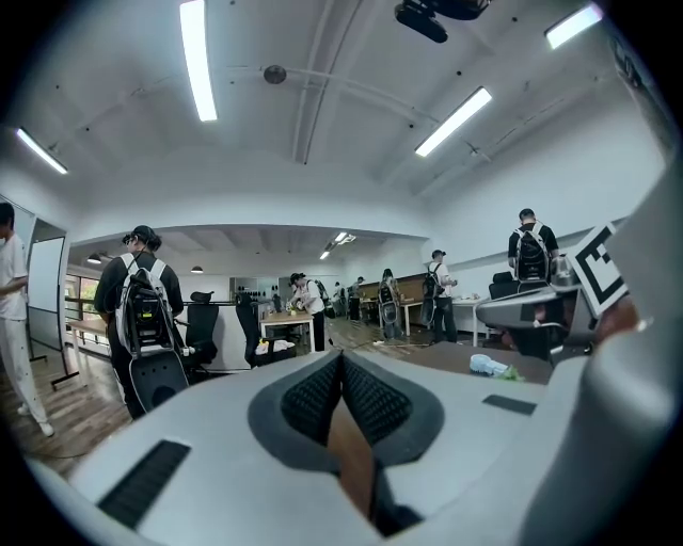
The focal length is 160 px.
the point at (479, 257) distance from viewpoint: 237.8 cm
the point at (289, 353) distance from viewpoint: 172.3 cm
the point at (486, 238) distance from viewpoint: 222.9 cm
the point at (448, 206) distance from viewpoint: 287.1 cm
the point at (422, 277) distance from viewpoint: 384.9 cm
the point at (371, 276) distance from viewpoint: 555.8 cm
